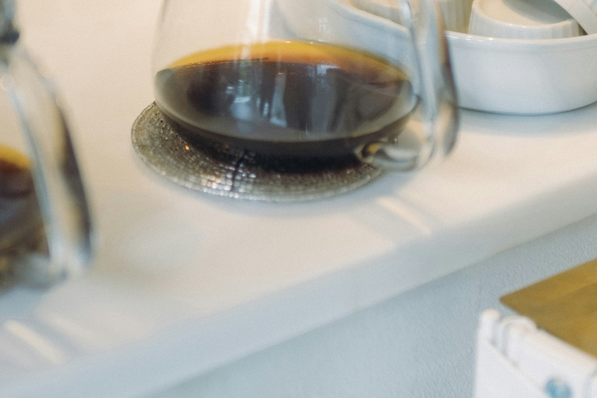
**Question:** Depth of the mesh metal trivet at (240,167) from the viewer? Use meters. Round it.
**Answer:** 0.76 m

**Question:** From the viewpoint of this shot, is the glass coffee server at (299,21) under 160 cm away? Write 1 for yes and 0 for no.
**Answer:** 1

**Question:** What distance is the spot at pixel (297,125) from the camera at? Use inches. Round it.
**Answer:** 29 in

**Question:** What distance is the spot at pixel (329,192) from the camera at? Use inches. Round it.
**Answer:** 30 in

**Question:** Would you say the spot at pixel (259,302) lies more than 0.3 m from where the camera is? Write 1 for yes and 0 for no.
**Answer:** 1

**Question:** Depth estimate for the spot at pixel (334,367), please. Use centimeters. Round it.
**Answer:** 76 cm

